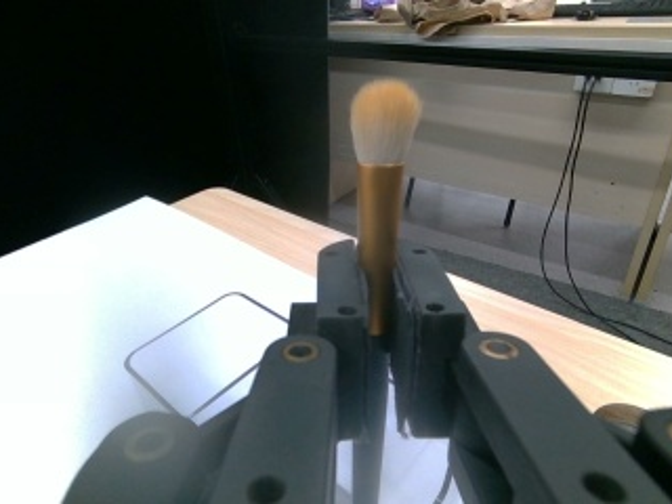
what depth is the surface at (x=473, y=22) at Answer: 1211 mm
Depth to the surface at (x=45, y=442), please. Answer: 274 mm
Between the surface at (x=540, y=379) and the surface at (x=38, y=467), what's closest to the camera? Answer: the surface at (x=540, y=379)
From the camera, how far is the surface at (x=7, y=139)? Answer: 997 mm
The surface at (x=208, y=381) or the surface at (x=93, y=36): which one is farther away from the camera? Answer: the surface at (x=93, y=36)
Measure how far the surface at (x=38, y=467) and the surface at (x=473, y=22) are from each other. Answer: 1318 mm
